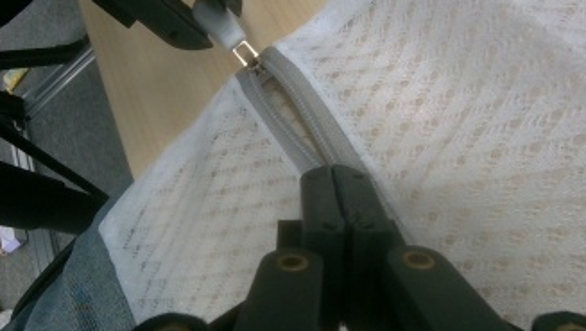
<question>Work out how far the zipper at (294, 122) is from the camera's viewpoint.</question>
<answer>0.122 m</answer>
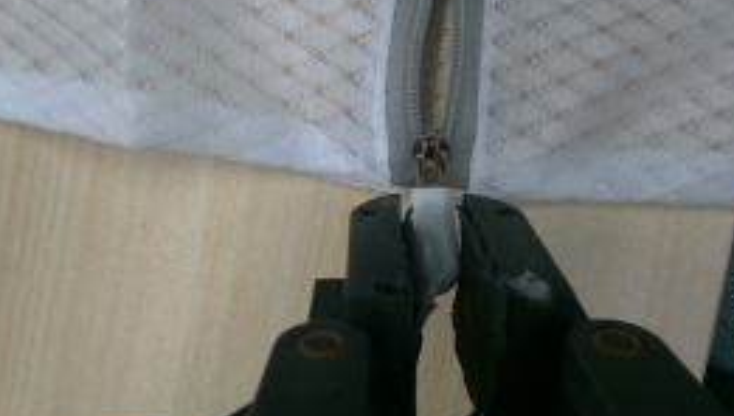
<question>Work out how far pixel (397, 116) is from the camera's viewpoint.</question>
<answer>0.124 m</answer>
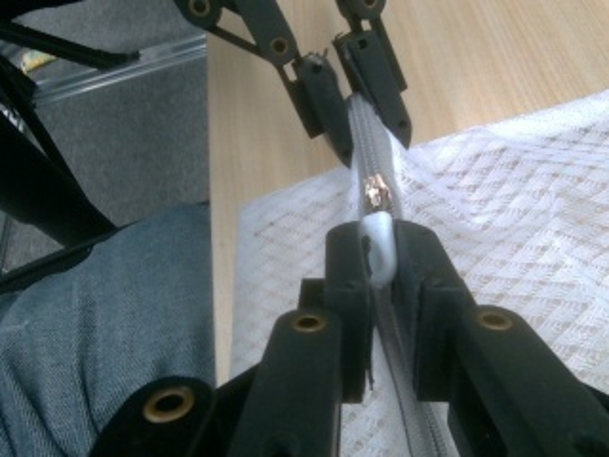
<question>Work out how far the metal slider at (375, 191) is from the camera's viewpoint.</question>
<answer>0.103 m</answer>
